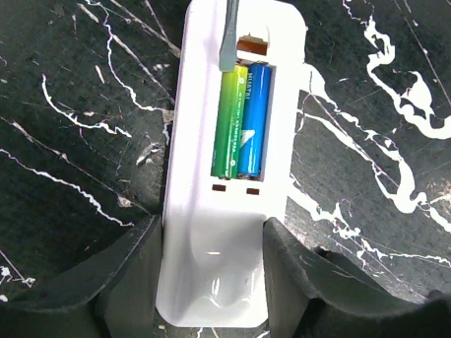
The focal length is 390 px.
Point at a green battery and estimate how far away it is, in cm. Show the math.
Position in the image: (234, 80)
Endpoints: (223, 176), (235, 67)
Span in the image = sqrt((235 - 223)**2 + (176 - 67)**2) = 110 px
Physical span ~ 4.1 cm
Depth = focal length * physical span / span in the image = 390 * 4.1 / 110 = 14.5 cm
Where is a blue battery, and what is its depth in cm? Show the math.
Position in the image: (258, 84)
Endpoints: (247, 175), (260, 65)
Span in the image = sqrt((260 - 247)**2 + (175 - 65)**2) = 111 px
Physical span ~ 4.2 cm
Depth = focal length * physical span / span in the image = 390 * 4.2 / 111 = 14.8 cm
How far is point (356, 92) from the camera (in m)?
0.181
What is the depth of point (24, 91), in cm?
14.6
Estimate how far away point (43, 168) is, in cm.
14.8
